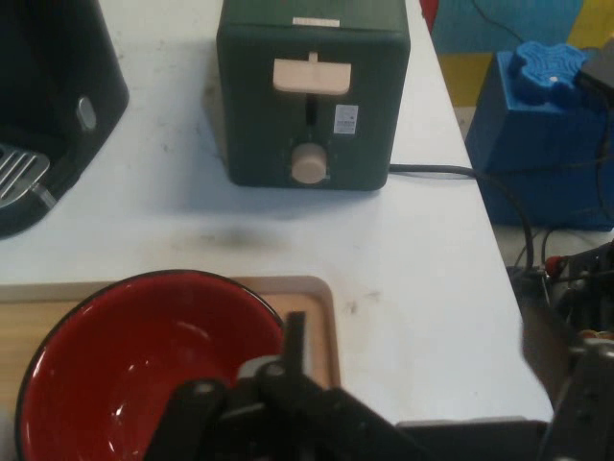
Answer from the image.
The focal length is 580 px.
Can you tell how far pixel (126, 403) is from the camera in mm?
376
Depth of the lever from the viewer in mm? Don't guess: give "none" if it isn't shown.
369
